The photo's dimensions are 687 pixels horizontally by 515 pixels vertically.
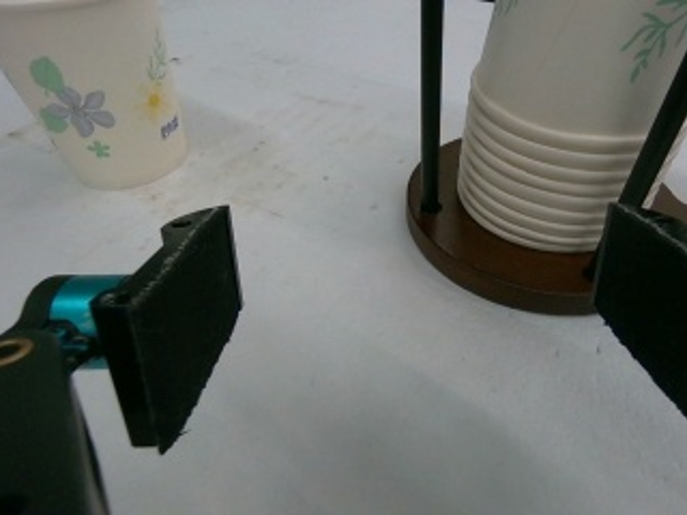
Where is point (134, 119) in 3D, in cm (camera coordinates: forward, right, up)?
(20.1, -8.7, 5.8)

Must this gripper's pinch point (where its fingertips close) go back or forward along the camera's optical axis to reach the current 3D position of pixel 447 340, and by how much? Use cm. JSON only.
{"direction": "forward", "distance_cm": 3.7}

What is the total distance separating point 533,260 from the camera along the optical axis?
6.09 inches

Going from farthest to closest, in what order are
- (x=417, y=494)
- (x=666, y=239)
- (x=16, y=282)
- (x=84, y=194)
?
(x=84, y=194) > (x=16, y=282) > (x=417, y=494) > (x=666, y=239)

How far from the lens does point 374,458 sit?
12.3 cm

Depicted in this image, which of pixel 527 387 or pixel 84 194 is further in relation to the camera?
pixel 84 194

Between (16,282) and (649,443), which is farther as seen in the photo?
(16,282)

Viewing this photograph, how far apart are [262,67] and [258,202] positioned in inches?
6.16

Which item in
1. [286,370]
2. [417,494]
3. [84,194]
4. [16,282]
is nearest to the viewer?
[417,494]

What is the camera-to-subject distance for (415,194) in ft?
0.616

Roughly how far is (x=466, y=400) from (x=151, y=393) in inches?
3.60

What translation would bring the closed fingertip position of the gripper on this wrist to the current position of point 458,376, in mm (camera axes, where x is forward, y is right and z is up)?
(27, 17, -30)

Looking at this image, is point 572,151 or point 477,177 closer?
point 572,151

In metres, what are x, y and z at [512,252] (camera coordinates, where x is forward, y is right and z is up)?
(0.158, 0.059, 0.002)

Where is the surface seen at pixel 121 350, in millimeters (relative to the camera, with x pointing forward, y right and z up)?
(69, -31, -13)

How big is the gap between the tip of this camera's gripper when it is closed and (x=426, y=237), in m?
0.061

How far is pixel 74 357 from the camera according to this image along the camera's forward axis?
0.074 m

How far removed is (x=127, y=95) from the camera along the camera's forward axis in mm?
195

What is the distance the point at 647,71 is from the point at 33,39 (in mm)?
198

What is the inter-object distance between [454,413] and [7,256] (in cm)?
18.0

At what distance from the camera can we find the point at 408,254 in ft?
0.585

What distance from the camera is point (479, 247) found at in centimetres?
16.2

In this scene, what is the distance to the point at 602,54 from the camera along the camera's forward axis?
0.114m

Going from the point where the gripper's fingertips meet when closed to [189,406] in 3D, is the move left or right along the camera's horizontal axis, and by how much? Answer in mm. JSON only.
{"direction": "left", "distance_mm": 44}

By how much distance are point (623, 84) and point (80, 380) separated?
6.90 inches

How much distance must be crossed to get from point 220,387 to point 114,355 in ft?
0.252

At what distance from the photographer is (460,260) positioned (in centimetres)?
15.9
